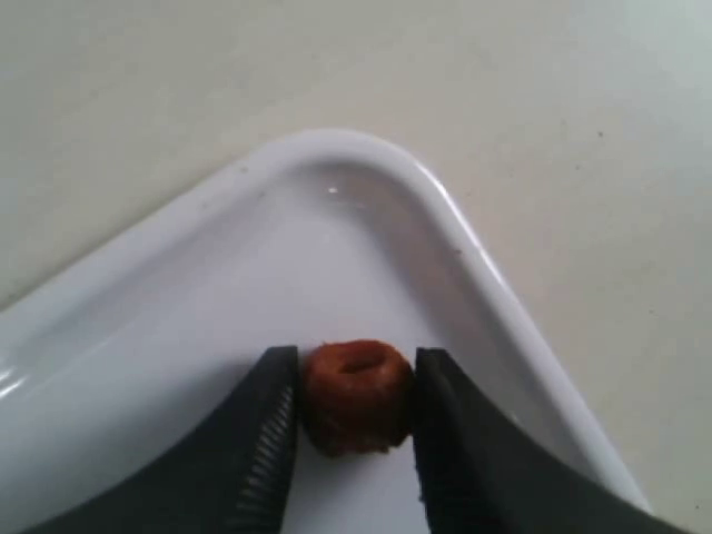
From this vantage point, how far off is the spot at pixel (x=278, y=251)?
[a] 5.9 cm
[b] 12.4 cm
b
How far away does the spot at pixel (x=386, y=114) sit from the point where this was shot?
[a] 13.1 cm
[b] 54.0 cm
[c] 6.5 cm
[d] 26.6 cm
a
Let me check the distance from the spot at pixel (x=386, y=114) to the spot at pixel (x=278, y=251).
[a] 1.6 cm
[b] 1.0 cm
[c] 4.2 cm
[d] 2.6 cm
c
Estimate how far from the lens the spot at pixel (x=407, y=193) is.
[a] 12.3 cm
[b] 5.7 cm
a
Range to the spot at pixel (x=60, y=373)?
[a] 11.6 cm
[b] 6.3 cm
a
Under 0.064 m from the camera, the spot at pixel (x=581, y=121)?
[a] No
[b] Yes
a
